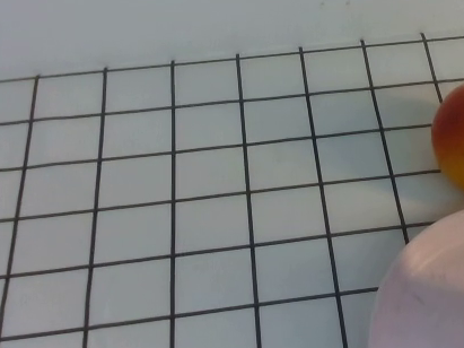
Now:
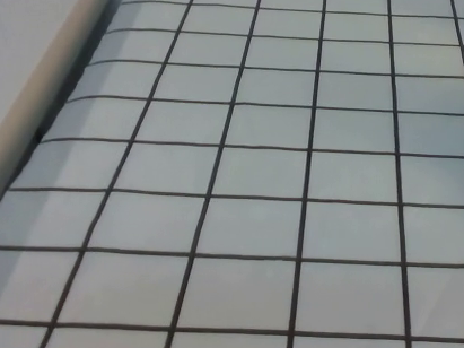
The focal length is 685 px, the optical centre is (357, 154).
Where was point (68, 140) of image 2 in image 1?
out of view
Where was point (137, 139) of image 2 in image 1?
out of view
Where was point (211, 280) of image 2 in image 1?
out of view
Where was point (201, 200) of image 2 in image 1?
out of view
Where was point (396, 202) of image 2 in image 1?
out of view
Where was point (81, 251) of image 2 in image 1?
out of view
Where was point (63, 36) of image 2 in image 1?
out of view
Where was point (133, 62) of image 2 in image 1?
out of view
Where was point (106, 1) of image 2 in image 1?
out of view
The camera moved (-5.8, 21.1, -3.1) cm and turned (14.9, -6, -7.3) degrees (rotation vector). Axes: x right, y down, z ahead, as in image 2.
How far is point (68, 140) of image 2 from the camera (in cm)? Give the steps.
Same point in image 1: out of view, so can't triangulate
Depth by eye ≈ 36.8 cm
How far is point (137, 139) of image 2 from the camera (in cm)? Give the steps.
Same point in image 1: out of view, so can't triangulate
Depth by eye ≈ 37.2 cm
